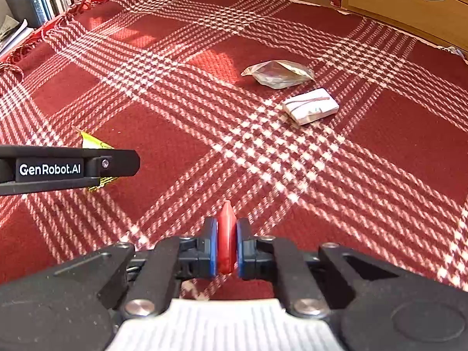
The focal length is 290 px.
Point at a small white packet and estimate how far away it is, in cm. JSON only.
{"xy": [311, 106], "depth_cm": 23.7}
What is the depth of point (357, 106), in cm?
25.0
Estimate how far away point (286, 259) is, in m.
0.082
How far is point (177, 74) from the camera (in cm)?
31.8
